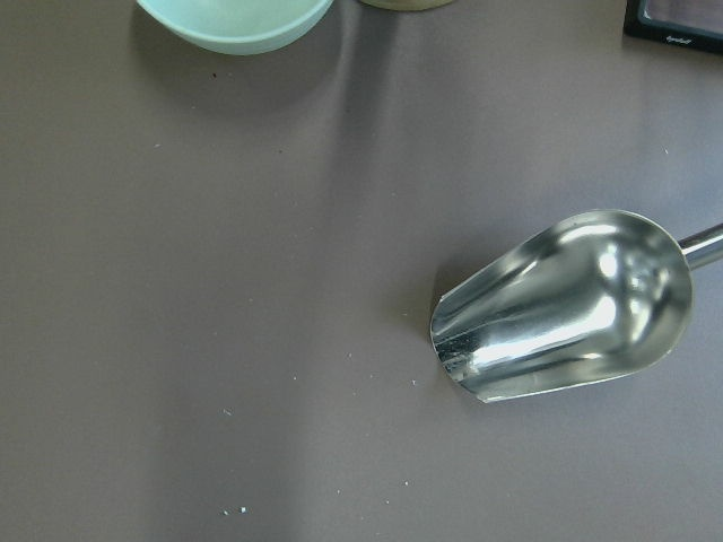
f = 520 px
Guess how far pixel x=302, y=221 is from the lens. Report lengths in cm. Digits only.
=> 33.4
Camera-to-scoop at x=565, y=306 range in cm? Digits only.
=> 31.0
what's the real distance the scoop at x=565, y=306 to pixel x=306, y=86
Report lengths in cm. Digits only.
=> 21.3
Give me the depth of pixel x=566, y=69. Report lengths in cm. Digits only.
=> 34.6
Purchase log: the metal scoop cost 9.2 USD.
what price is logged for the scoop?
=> 9.2 USD
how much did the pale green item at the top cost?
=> Can't tell from a photo.
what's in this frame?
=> A shiny metal scoop lies on a grey-brown surface with a few small crumbs, with a pale green bowl-like item, part of a tan object and the corner of a black-framed item at the top edge.
